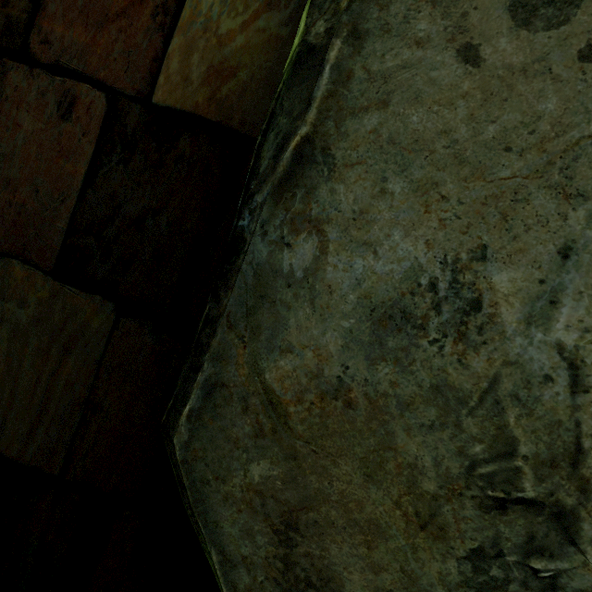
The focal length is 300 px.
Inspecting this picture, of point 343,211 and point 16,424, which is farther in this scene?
point 16,424

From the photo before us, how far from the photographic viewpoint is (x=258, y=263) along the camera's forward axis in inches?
44.6

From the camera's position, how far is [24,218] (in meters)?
1.77

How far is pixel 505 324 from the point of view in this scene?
0.90 metres

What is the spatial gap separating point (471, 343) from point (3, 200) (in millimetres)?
2560

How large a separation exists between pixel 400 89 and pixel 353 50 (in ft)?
0.74

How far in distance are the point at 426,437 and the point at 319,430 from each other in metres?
0.35

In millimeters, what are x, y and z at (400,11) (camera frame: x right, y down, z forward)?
(353, -965, 1004)

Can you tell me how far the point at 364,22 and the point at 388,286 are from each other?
92 cm

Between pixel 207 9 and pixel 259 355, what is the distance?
1.94 metres

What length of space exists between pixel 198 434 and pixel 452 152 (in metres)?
1.35

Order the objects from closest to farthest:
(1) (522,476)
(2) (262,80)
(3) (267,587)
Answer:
(1) (522,476) → (3) (267,587) → (2) (262,80)

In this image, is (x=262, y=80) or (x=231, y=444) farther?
(x=262, y=80)

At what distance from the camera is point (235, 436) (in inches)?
44.6

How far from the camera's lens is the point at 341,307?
103 cm

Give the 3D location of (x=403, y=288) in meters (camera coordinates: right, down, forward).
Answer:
(0.35, -0.03, 0.97)

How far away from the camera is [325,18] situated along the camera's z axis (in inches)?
41.9

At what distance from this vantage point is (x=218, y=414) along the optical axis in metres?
1.16

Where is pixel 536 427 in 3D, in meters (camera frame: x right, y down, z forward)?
(0.71, 0.39, 0.87)

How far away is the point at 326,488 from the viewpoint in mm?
1044

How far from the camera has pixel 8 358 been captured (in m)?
1.82

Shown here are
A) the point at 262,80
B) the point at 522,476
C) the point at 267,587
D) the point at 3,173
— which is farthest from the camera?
the point at 3,173

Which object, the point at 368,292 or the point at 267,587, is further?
the point at 267,587
